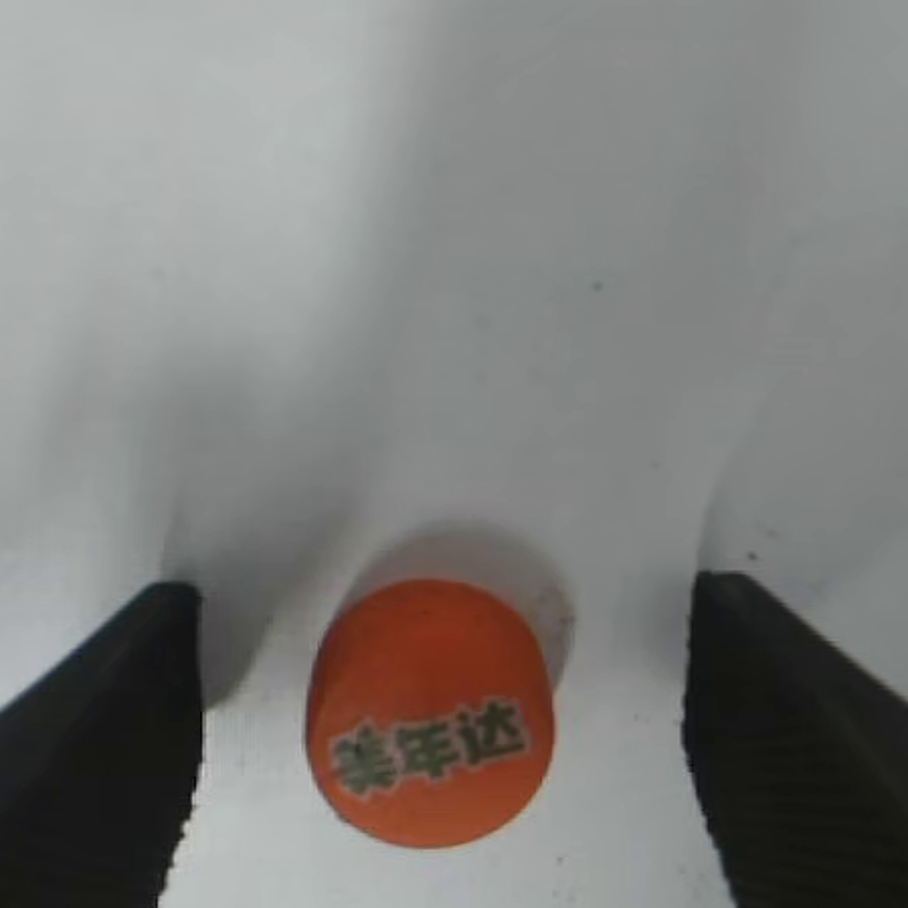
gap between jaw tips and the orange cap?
1.7 cm.
